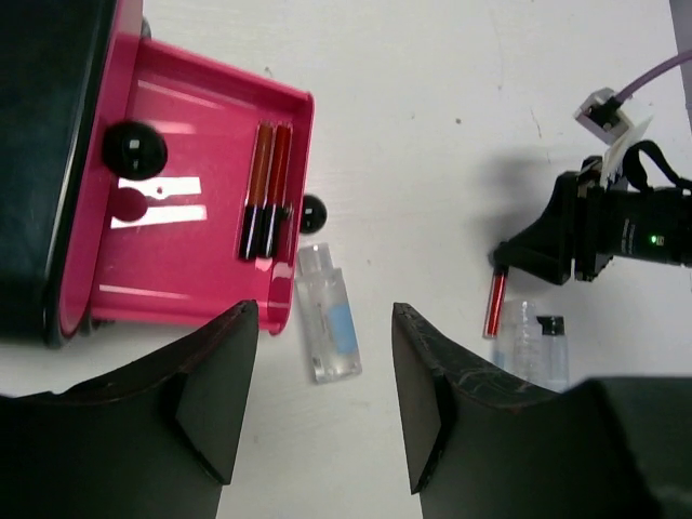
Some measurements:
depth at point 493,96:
47 cm.
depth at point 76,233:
18 cm.
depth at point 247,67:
38 cm.
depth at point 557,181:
35 cm.
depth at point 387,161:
42 cm.
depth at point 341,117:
41 cm.
